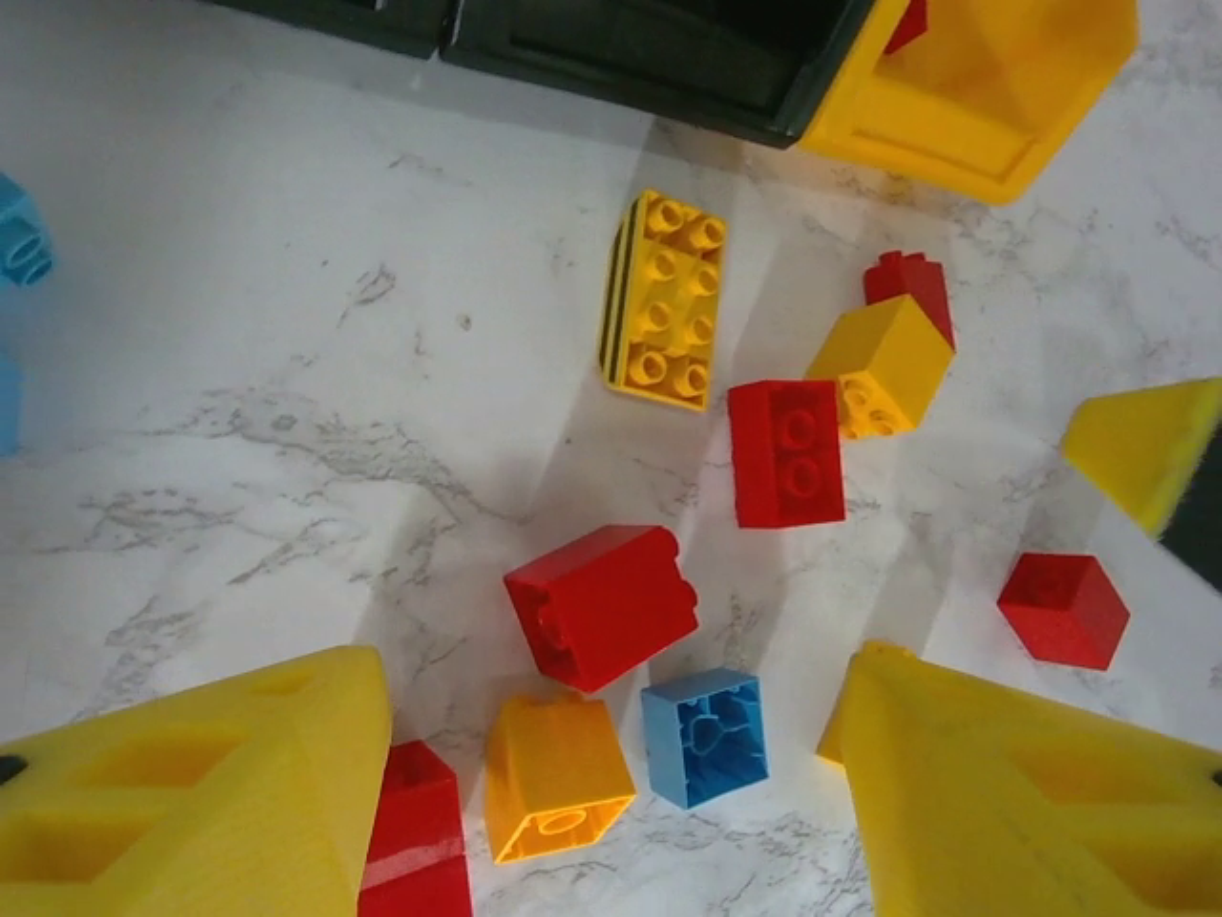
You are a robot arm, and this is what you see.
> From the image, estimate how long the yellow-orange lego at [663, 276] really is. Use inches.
About 2.4 in
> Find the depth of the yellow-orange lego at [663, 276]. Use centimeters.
About 22.3 cm
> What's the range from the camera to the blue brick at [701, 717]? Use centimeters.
About 22.8 cm
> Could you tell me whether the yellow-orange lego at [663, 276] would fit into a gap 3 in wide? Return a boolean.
True
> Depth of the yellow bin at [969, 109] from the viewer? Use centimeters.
About 26.8 cm
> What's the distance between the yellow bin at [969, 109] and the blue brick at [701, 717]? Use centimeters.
About 23.2 cm
